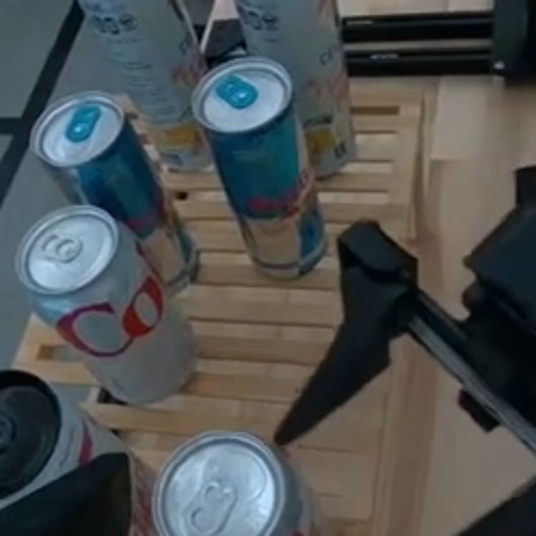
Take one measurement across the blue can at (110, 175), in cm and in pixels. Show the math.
Physical size ≈ 13.5 cm
Opposite edges: (59, 102), (187, 285)
Size in the image = √((187 - 59)² + (285 - 102)²) = 223 px
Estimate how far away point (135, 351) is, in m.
0.37
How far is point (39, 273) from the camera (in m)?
0.34
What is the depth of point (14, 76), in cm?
231.9
